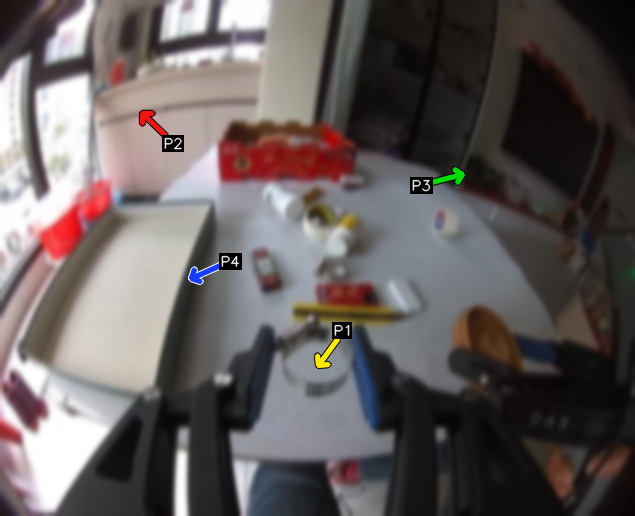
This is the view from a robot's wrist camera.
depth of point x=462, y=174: 57.7 in.
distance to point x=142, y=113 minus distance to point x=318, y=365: 28.0 in.
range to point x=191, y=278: 9.8 in.
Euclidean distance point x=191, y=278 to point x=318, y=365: 6.5 in.
